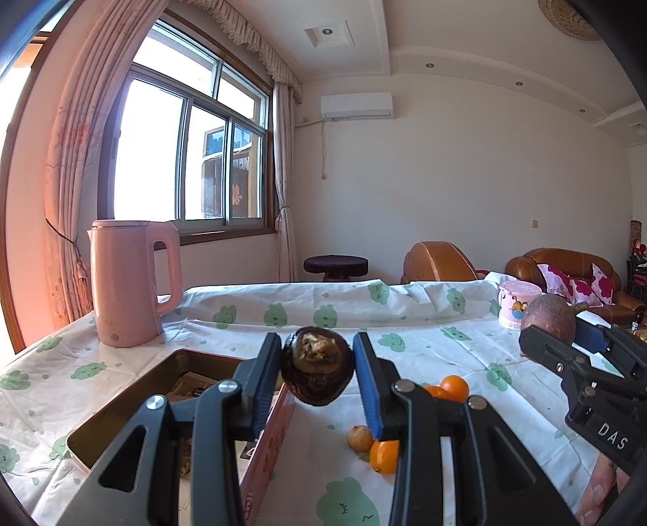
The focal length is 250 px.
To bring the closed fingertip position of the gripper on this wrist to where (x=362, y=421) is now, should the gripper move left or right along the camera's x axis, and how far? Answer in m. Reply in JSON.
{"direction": "right", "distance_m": 0.046}

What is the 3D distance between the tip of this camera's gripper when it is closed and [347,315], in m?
0.329

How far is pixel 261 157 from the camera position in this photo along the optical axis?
7.213 feet

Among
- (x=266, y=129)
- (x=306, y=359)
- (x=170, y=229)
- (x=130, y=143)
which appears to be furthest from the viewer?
(x=266, y=129)

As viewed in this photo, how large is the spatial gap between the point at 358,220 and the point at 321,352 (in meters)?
2.536

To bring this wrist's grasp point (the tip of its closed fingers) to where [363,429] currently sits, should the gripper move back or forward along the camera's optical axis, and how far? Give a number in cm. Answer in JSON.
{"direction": "forward", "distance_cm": 4.9}

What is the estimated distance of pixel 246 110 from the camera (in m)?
2.004

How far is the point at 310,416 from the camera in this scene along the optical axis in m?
0.225

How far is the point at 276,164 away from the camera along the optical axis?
2225 mm

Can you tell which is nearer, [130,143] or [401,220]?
[130,143]

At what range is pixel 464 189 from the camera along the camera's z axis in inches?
84.61

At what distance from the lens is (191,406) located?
6.9 centimetres

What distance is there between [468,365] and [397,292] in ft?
0.740

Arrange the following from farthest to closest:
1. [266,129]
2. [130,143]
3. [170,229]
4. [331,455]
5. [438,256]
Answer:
[266,129]
[438,256]
[130,143]
[170,229]
[331,455]

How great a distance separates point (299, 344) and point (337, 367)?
2.1cm

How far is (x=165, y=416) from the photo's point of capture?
0.191 feet

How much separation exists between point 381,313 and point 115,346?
1.613 feet

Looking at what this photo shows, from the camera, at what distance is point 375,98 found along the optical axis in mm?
2076

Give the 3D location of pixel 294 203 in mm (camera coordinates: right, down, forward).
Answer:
(-236, -807, 2642)

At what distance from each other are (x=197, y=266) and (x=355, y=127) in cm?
214.7

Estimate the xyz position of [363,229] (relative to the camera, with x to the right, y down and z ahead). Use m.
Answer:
(0.496, -0.500, 2.528)

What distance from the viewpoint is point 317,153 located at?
8.165ft

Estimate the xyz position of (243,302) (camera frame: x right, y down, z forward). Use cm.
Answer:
(-14.0, 4.8, 46.0)

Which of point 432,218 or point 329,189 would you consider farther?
point 329,189

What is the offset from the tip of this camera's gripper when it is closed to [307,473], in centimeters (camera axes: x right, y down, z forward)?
(-0.7, 12.4, 2.3)

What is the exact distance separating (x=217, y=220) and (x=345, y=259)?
1.185 meters
